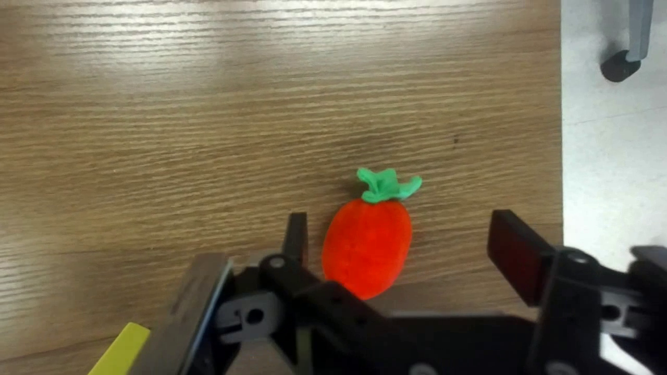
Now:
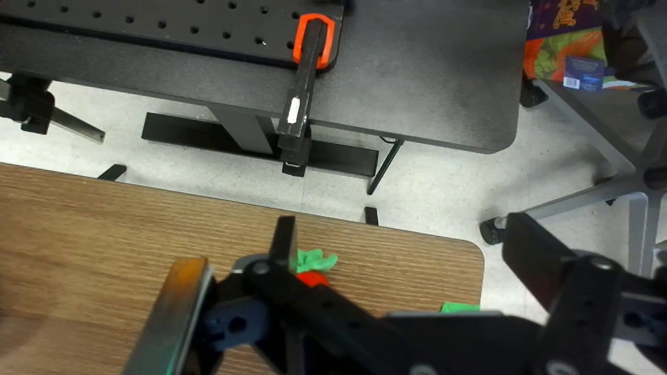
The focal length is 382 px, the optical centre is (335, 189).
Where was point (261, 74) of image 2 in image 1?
out of view
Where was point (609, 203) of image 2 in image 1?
out of view
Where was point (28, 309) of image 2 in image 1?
out of view
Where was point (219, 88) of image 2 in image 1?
out of view
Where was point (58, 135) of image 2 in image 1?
out of view
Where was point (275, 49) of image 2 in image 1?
out of view
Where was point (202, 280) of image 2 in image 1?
on the gripper
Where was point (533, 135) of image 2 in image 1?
out of view
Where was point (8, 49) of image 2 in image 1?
out of view
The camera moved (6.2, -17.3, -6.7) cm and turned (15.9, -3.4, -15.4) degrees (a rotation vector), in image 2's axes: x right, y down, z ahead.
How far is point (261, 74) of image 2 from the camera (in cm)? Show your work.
In image 1: out of view, so can't triangulate
Estimated depth ≈ 31.9 cm
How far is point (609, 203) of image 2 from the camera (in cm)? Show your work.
In image 1: out of view, so can't triangulate
Estimated depth ≈ 108.3 cm
